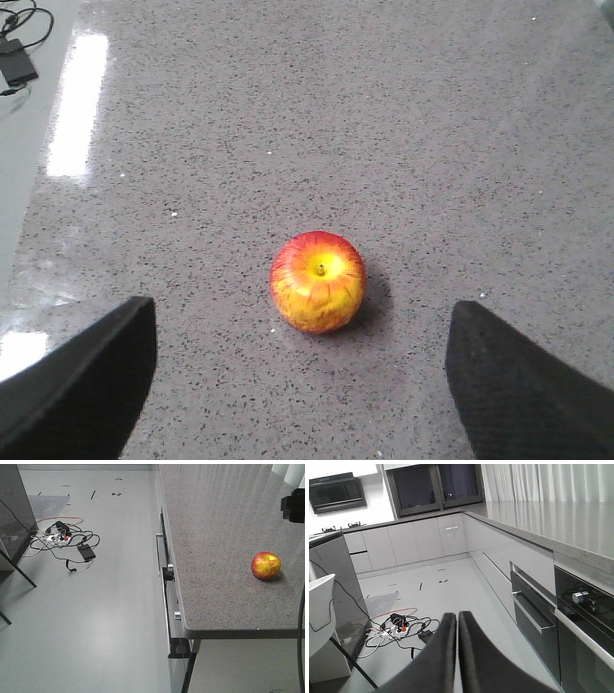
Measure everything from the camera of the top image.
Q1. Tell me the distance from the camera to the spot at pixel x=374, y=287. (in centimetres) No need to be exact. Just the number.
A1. 41

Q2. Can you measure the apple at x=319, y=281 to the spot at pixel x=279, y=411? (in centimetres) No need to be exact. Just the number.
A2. 10

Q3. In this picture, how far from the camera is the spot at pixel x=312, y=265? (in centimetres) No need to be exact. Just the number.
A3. 35

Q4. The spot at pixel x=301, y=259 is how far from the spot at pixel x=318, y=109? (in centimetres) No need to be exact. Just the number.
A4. 22

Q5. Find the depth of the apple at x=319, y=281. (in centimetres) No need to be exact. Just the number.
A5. 34

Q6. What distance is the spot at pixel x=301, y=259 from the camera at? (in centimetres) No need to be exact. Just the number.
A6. 35

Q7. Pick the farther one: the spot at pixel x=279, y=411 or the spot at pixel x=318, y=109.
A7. spot at pixel x=318, y=109

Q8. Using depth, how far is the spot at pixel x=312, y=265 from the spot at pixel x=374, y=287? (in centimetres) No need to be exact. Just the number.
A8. 8

